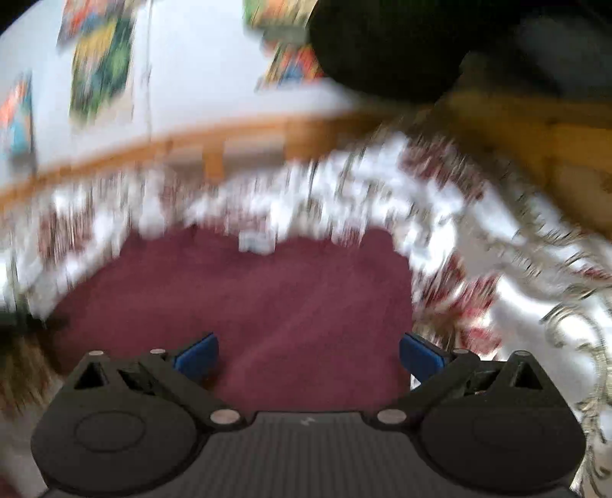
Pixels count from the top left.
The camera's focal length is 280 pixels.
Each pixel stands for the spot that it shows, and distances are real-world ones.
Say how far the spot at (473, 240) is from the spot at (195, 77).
69.2 cm
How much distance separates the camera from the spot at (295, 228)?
36.4 cm
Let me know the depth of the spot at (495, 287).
16.7 cm
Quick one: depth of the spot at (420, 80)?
30.8 cm
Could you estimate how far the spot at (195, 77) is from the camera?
54.4 cm
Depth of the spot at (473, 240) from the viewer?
25.4 cm
